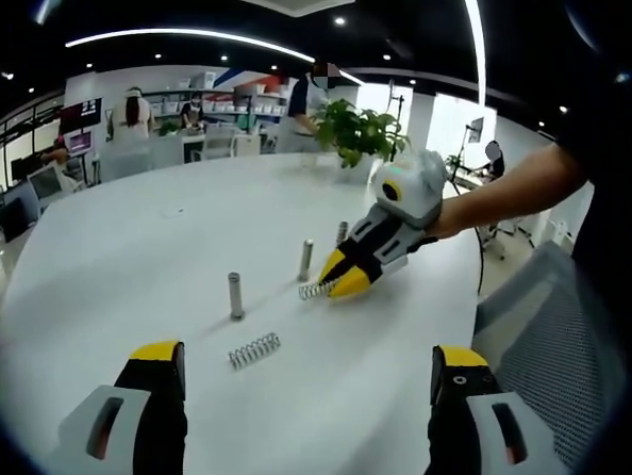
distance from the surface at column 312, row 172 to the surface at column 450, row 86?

~516.7 cm

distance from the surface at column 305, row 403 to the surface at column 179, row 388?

~12.6 cm

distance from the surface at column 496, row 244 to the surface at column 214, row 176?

~396.2 cm

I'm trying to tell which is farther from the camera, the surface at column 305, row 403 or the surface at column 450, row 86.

The surface at column 450, row 86

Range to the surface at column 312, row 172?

~93.7 cm

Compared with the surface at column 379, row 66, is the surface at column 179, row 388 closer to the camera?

Yes

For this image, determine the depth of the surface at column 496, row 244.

~284.3 cm

